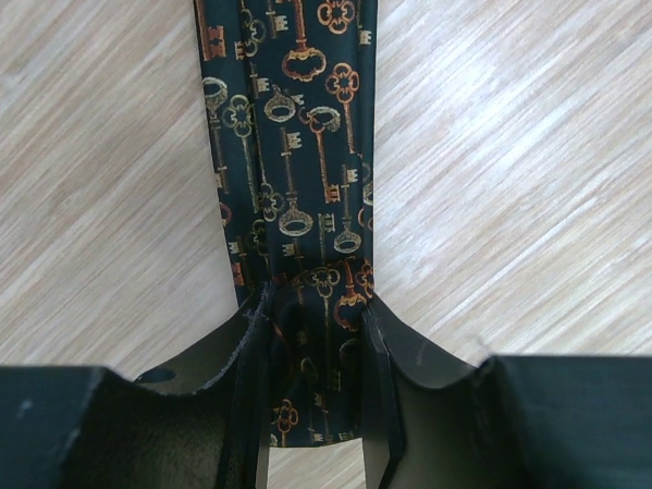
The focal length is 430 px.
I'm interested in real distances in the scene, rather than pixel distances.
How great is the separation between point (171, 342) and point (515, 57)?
0.153 m

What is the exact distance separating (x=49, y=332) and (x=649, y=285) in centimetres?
22.5

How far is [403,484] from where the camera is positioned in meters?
0.066

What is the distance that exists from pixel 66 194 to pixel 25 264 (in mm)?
30

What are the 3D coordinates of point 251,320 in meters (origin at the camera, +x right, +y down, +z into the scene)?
(-0.018, 0.019, 0.105)

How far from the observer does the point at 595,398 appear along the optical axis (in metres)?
0.032

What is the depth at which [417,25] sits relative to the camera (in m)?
0.130

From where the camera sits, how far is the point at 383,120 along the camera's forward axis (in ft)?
0.453

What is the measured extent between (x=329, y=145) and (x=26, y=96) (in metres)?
0.093

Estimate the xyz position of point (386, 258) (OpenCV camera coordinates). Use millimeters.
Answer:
(22, 5, 153)

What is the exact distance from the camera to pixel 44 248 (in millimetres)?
143

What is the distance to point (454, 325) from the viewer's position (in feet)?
0.534

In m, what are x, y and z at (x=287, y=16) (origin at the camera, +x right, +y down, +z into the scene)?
(-0.011, -0.063, 0.118)

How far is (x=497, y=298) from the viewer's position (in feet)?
0.527

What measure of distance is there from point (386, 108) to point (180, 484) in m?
0.119

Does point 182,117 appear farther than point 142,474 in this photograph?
Yes

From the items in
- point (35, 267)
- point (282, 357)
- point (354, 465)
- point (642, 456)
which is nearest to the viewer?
point (642, 456)

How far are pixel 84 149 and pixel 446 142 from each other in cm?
11.7

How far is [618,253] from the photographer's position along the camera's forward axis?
15.8cm

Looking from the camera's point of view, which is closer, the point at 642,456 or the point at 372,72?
the point at 642,456

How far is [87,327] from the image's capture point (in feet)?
0.500

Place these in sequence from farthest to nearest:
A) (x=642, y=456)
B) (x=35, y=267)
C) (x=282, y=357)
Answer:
(x=35, y=267), (x=282, y=357), (x=642, y=456)
